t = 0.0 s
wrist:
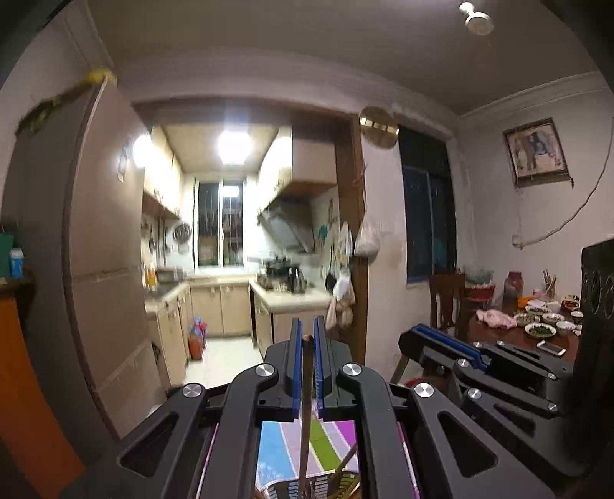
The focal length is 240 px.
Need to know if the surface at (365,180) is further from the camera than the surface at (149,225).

no

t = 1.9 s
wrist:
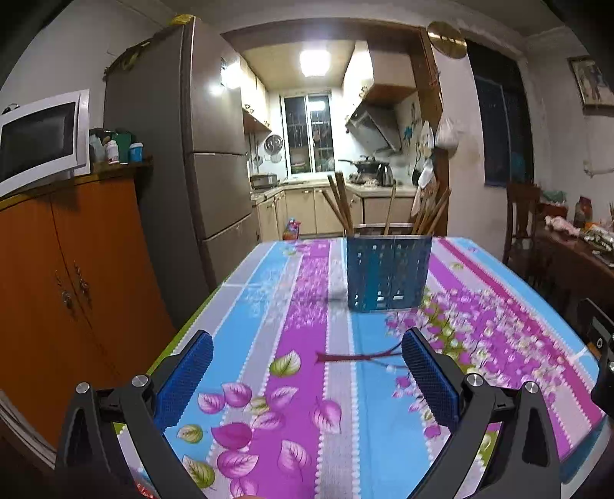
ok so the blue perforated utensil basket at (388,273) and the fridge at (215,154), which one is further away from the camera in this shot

the fridge

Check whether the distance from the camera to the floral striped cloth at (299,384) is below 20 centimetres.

no

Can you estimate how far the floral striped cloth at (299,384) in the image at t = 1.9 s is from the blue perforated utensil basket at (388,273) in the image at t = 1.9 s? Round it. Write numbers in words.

twenty-two centimetres

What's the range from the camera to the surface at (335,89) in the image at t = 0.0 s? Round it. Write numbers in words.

one hundred thirty-nine centimetres

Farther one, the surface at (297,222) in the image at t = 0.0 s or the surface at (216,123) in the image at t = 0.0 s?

the surface at (297,222) in the image at t = 0.0 s

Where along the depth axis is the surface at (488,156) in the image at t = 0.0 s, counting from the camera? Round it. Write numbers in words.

one hundred fifty-nine centimetres

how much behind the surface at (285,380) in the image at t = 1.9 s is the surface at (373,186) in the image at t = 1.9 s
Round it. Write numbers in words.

one hundred seventy-three centimetres

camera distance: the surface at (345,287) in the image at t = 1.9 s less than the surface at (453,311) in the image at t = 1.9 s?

no

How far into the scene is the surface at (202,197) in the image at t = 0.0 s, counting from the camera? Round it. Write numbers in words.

three hundred twenty-one centimetres

